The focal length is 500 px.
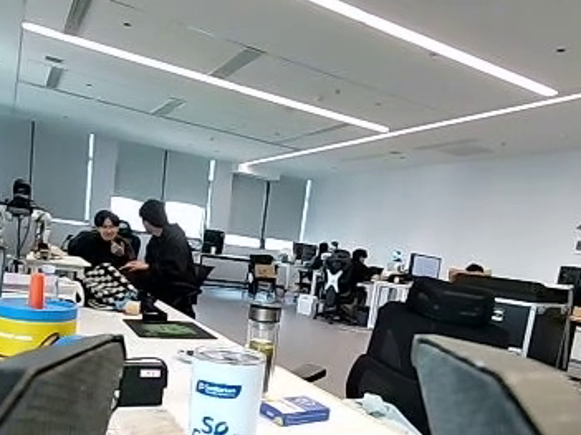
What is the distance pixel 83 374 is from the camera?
0.251 ft

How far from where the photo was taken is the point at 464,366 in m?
0.076

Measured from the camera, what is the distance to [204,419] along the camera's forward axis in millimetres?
514

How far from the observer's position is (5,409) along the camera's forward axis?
0.058m

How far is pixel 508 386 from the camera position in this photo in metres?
0.066

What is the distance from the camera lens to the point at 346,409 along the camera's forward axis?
2.984ft
